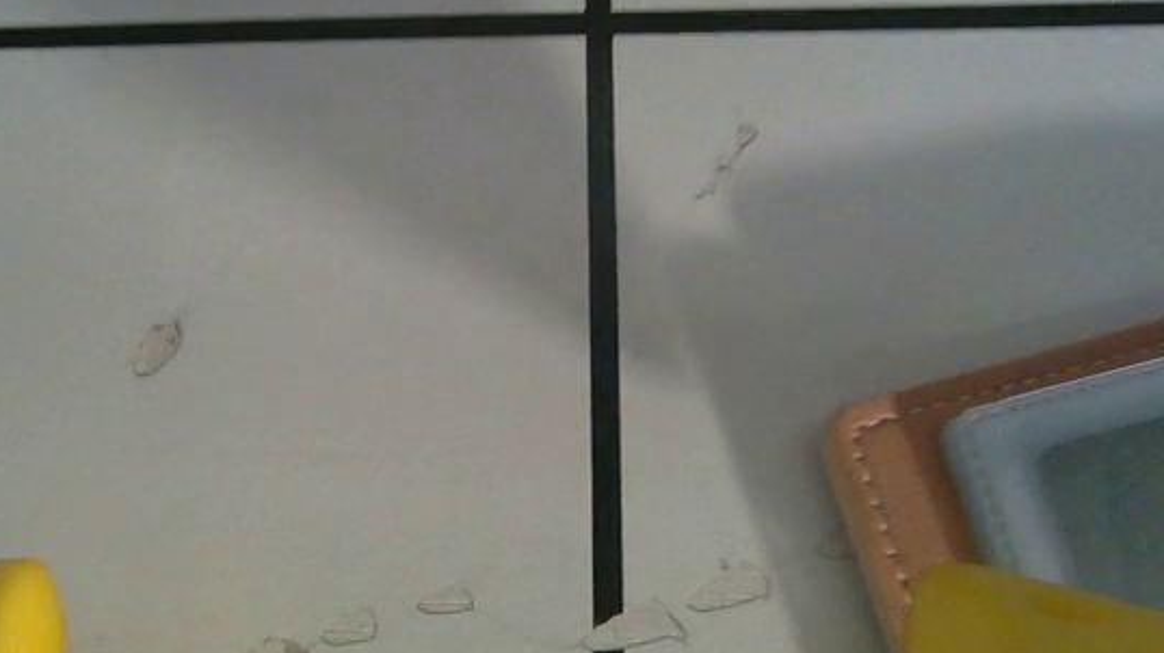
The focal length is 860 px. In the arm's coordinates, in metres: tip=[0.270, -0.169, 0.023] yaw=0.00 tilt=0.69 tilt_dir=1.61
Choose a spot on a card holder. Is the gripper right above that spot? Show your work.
Card holder: at (888, 496)
Spot straight below the gripper: (484, 589)
Error right in the picture: about 0.052 m
Error up in the picture: about 0.012 m
Picture right, in the arm's axes = (cos(yaw), sin(yaw)) = (cos(0.00), sin(0.00)) = (1.000, 0.000)
Picture up, in the arm's axes = (-sin(yaw), cos(yaw)) = (0.000, 1.000)
Move = error right * picture right + error up * picture up = 0.052 * (1.000, 0.000) + 0.012 * (0.000, 1.000) = (0.052, 0.012) m
Target = tip + move = (0.270, -0.169) + (0.052, 0.012) = (0.322, -0.157) m
Length of the move = sqrt(0.052^2 + 0.012^2) = 0.053 m
Lined up (within 0.02 m)? 0.053 >= 0.02, so no
